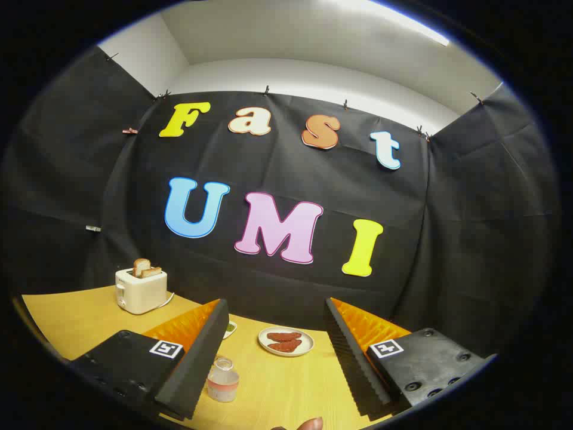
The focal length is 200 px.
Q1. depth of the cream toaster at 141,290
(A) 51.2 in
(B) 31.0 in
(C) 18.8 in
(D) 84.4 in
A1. (C) 18.8 in

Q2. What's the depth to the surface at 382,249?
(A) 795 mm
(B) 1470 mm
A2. (A) 795 mm

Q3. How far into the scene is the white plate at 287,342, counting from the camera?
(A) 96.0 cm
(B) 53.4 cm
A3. (B) 53.4 cm

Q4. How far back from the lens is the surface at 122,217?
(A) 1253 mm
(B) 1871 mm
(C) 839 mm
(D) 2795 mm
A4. (C) 839 mm

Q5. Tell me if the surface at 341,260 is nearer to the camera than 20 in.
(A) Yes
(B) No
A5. (B) No

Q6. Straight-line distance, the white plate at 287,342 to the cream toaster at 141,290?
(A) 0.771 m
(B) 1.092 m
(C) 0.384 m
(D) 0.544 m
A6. (D) 0.544 m

